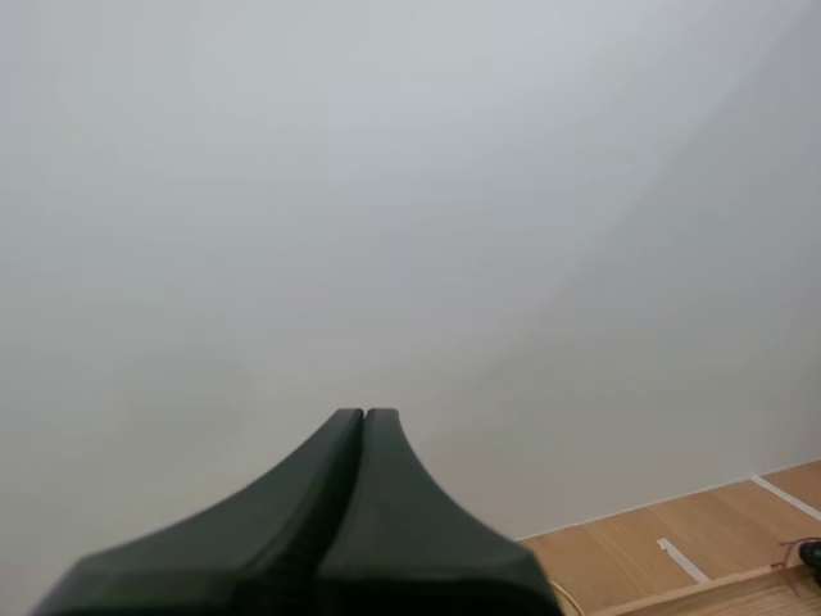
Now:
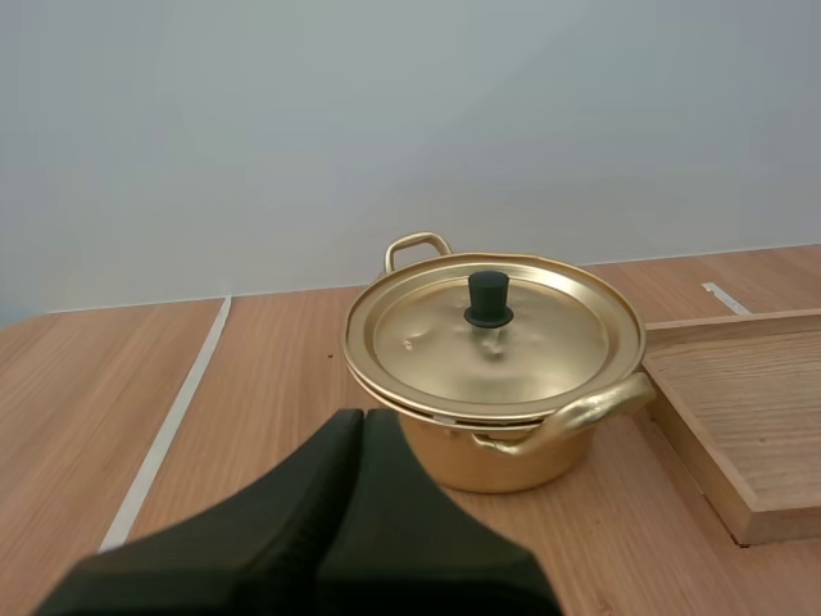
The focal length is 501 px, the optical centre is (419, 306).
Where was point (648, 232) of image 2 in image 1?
[602, 495]
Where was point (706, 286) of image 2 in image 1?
[660, 543]
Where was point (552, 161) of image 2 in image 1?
[508, 455]
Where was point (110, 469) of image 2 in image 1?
out of view
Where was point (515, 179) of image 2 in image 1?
[481, 473]
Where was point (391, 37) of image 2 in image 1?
[369, 390]
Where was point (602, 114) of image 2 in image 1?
[539, 415]
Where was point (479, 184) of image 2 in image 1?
[453, 482]
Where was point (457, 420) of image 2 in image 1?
out of view
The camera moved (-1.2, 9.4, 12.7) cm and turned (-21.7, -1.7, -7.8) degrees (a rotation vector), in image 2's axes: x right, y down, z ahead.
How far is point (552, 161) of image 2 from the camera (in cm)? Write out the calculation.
Match in image 1: (508, 455)
Lens distortion: small
Corrected for the turn = (508, 455) rotated by (21.7, 1.7, 7.8) degrees = (512, 273)
Disparity in y = 273 - 161 = 112 px
Pixels from centre = 273 - 306 = -33 px
Depth = (focal length * move down - pixels from centre * move ahead) / disparity = (501 * 9.4 - (-33) * 12.7) / 112 = (4709.4 - (-419.1)) / 112 = 5128.5 / 112 = 45.8 cm
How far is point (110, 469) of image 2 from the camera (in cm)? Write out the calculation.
Match in image 1: out of view, so can't triangulate
Depth by eye: about 30.5 cm
